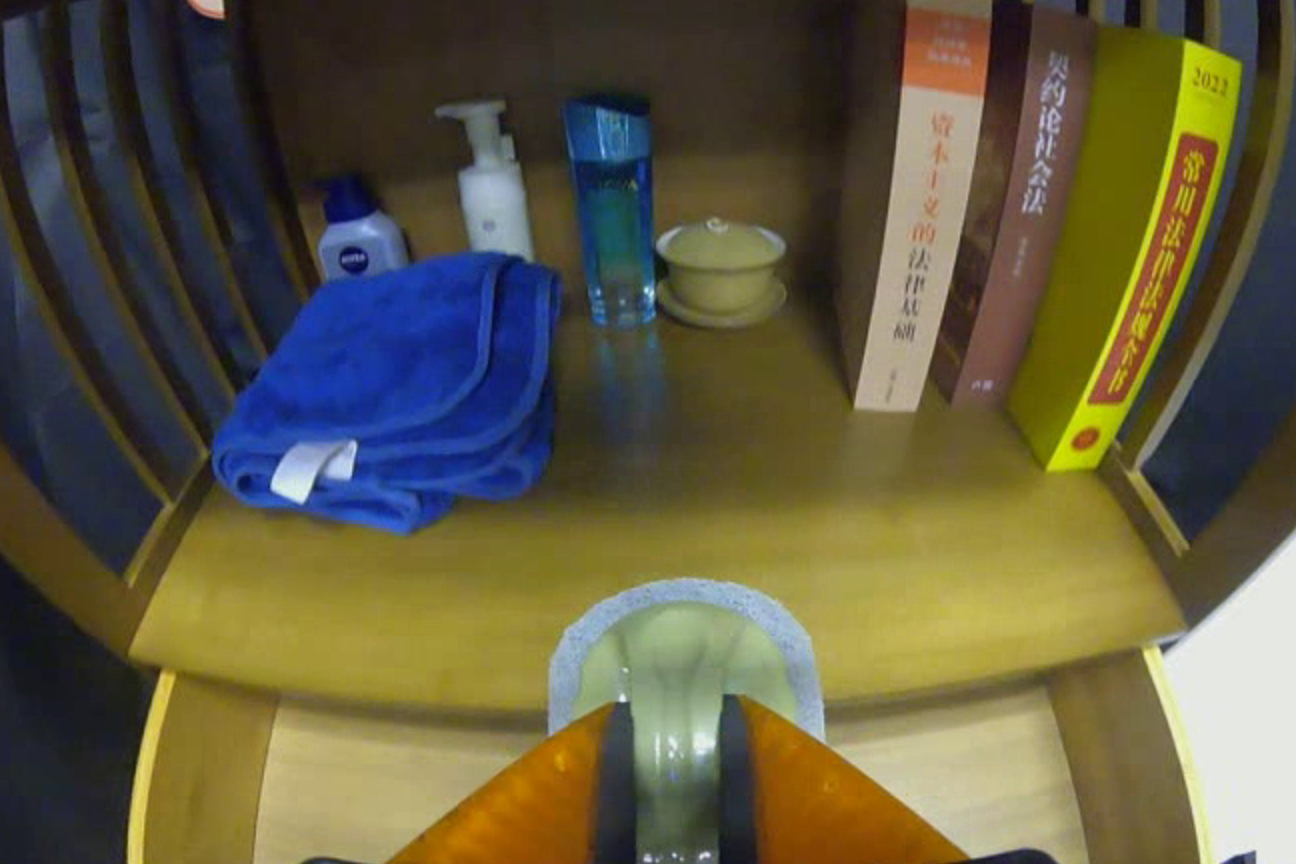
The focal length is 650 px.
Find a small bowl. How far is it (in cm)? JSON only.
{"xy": [717, 251], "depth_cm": 40.7}
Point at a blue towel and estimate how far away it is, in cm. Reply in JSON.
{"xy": [405, 371], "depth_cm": 31.3}
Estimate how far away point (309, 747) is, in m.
0.340
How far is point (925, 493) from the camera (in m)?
0.330
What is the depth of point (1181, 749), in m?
0.215
